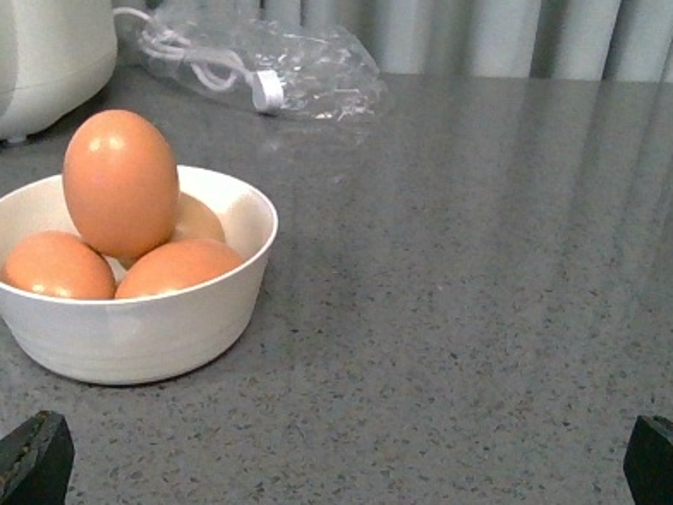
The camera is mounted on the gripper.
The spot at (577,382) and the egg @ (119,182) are 18.9 cm apart.
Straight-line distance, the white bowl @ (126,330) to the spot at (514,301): 17.9 cm.
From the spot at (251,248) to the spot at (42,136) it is 26.4 cm.
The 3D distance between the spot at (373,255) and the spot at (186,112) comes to 25.5 cm.
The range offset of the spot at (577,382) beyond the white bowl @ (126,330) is 4.8 cm.
